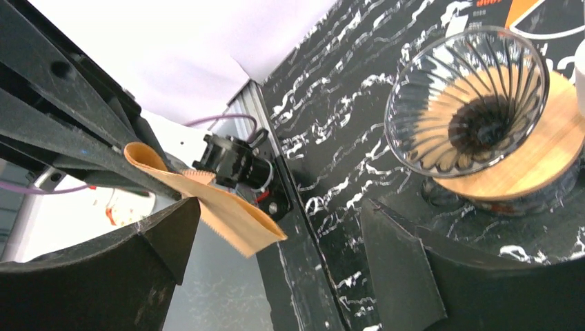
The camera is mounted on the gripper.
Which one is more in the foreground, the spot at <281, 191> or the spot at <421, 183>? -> the spot at <421, 183>
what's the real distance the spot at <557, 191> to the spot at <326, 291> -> 0.290 m
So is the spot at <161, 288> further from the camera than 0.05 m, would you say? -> yes
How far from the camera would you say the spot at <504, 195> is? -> 0.224 m
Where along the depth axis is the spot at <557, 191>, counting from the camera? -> 0.264 m
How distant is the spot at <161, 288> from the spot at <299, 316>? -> 0.379 m
